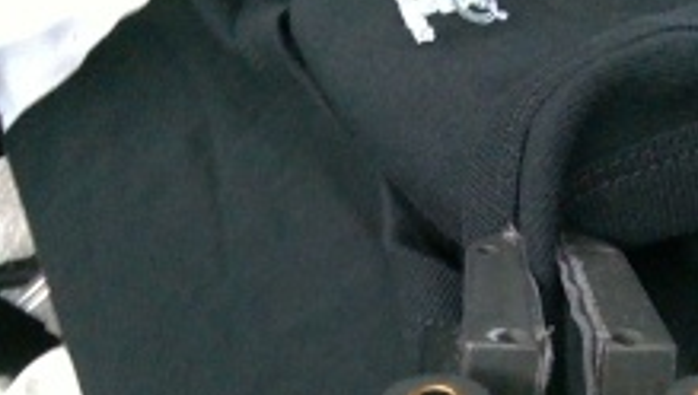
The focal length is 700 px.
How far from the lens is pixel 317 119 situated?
0.23 meters

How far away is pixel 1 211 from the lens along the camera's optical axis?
143.6cm

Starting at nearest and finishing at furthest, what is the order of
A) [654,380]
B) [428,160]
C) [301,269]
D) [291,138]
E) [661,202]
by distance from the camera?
[654,380]
[661,202]
[428,160]
[301,269]
[291,138]

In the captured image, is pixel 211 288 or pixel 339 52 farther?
pixel 211 288

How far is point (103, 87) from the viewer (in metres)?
0.30

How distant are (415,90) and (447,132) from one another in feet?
0.07

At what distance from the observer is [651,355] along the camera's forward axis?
0.07 m

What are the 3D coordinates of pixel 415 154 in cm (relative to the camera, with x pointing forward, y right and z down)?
(12.7, 1.3, -0.8)

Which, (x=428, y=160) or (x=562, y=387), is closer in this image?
(x=562, y=387)

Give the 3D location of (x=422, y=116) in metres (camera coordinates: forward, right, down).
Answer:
(0.133, 0.014, -0.015)

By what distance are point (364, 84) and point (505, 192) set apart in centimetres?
6.8

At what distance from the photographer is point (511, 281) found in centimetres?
8.5

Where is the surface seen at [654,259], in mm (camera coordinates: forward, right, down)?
(100, 47, 9)

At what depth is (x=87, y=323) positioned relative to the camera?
245 millimetres

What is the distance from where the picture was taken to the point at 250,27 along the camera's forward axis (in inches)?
8.40

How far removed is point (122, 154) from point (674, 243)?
221mm

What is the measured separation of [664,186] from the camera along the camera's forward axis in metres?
0.09

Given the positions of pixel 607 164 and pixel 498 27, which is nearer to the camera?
pixel 607 164

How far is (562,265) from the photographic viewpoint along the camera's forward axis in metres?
0.09

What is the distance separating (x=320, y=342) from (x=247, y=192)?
0.06 m

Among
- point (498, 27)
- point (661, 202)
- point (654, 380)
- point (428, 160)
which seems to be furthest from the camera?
point (498, 27)

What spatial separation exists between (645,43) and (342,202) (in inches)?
4.91

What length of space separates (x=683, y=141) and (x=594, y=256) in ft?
0.07
